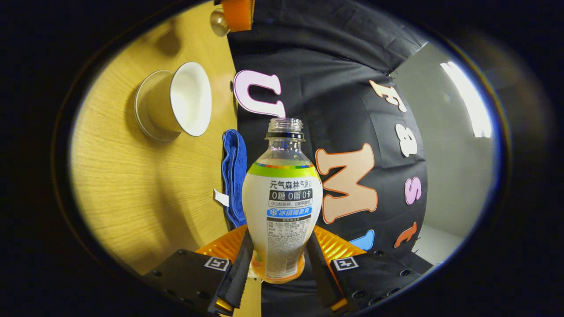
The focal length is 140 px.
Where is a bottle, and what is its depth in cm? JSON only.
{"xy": [283, 189], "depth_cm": 8.4}
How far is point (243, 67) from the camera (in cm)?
62.4
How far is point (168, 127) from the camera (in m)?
0.108
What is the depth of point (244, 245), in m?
0.090
